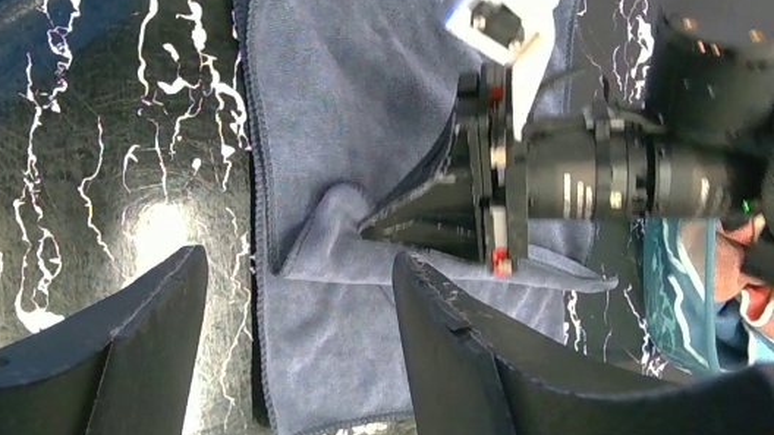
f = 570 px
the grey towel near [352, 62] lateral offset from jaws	right 0.031 m
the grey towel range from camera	0.390 m
